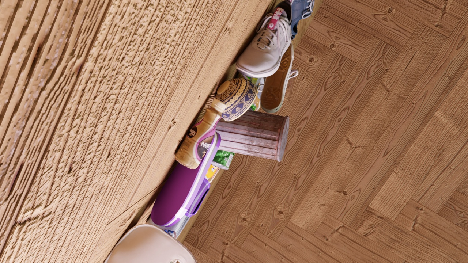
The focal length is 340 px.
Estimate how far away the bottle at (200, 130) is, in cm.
76.5
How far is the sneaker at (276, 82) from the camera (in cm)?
97.5
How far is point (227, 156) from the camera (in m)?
0.979
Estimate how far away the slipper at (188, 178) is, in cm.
83.6
